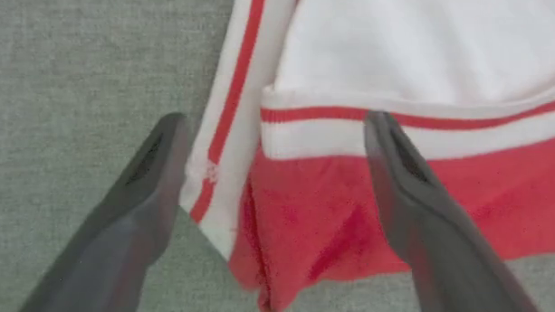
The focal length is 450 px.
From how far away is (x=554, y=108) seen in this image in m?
0.133

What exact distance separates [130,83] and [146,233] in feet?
0.180

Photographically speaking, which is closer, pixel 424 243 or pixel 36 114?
pixel 424 243

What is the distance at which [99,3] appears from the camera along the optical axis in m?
0.117

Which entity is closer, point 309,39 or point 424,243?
point 424,243

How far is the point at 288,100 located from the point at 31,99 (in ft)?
0.233

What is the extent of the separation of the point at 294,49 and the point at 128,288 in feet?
0.240

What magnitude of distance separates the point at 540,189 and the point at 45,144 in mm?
147

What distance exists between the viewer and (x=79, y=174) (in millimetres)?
123

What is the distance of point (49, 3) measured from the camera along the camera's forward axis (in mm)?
115

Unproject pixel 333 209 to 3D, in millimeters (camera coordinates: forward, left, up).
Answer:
(127, -16, -14)

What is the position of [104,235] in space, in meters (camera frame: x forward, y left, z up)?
(0.074, 0.029, -0.013)

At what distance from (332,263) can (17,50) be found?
10.7 centimetres

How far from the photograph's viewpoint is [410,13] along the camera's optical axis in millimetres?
123

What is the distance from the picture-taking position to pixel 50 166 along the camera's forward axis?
0.121m

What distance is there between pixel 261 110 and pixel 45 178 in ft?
0.207

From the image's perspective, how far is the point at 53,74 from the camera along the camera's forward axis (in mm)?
118

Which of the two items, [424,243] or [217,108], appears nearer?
[424,243]

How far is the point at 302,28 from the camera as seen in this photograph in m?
0.118

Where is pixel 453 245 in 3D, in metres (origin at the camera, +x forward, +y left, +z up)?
(0.076, -0.029, -0.014)

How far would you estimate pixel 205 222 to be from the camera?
0.125m
